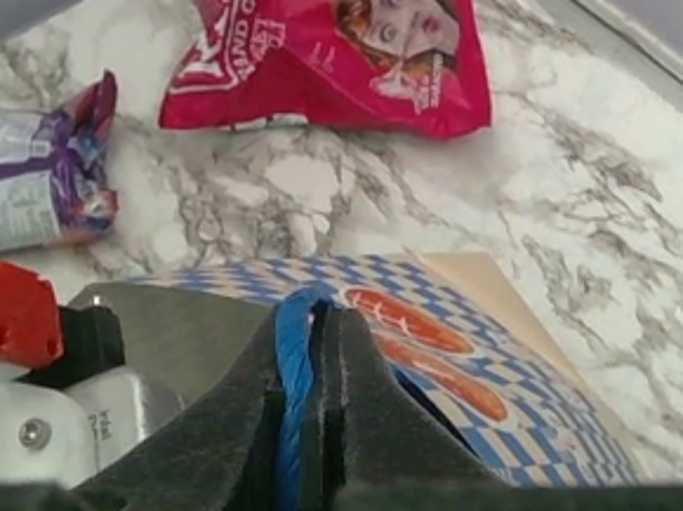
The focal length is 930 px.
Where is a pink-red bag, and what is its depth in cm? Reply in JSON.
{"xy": [340, 36], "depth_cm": 66.3}
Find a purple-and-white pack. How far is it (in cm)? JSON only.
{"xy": [12, 168], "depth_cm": 61.3}
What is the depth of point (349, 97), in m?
0.640
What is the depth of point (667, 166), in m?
0.650
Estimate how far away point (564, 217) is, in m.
0.629
